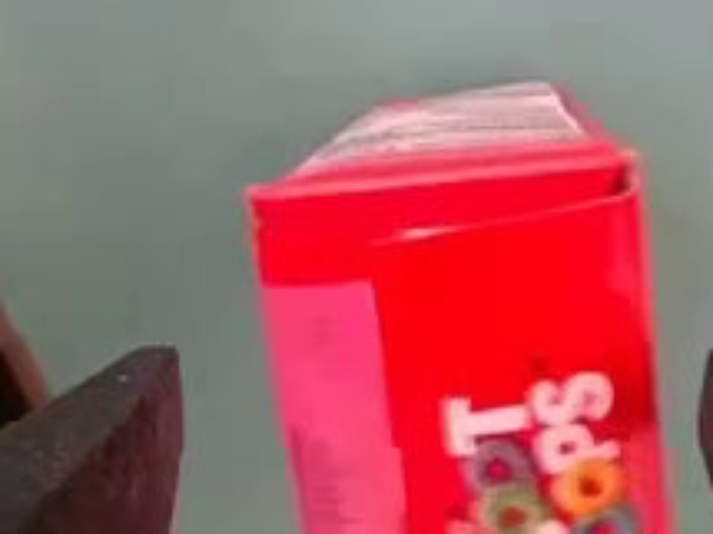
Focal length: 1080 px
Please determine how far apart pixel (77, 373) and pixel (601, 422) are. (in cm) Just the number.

15.7

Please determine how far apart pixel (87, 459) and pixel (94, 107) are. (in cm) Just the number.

16.3

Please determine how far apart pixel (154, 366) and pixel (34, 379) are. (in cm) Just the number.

15.3

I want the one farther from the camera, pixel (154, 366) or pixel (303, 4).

pixel (303, 4)

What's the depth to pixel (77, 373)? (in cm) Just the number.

24.3

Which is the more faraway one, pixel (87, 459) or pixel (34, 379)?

pixel (34, 379)

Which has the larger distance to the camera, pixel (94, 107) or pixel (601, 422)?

pixel (94, 107)

